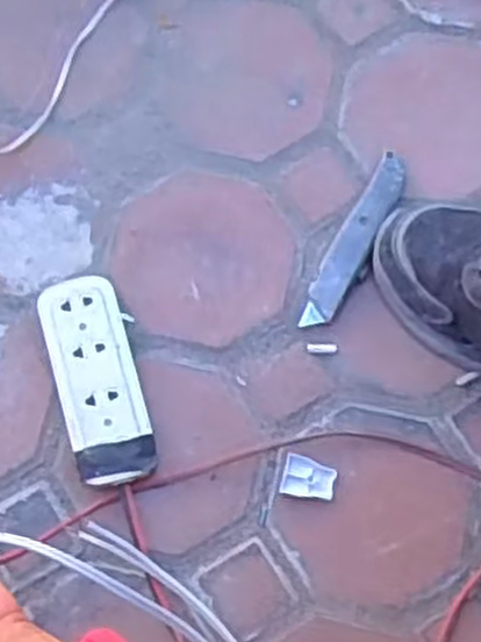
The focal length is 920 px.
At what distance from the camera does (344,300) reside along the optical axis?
723 mm

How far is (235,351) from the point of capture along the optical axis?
2.332 feet

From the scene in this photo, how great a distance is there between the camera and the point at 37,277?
0.718 metres

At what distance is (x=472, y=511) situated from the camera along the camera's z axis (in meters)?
0.688

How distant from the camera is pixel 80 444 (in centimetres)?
64.9

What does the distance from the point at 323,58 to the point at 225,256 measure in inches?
7.47

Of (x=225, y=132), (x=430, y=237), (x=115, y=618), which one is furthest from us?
(x=225, y=132)

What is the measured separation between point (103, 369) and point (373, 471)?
215mm

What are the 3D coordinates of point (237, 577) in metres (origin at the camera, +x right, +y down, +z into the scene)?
(-0.002, 0.184, 0.645)

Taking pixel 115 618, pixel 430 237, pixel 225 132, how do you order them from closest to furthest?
pixel 115 618
pixel 430 237
pixel 225 132

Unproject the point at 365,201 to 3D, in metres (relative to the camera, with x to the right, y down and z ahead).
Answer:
(0.096, -0.090, 0.746)

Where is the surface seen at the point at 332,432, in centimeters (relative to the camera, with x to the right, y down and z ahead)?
(6.9, 8.4, 69.4)

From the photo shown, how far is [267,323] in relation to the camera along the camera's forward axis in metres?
0.717

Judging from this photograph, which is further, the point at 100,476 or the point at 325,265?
the point at 325,265

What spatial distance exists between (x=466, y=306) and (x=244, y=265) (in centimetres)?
17.2

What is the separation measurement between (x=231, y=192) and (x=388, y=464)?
0.250 m

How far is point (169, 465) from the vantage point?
672mm

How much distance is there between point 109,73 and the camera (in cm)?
78.5

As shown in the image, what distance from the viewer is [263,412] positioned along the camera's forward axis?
69.6 cm

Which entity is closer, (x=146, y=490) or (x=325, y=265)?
(x=146, y=490)

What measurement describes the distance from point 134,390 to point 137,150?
20.8 centimetres

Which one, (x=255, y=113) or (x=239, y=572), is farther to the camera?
(x=255, y=113)

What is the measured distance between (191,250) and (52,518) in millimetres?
238
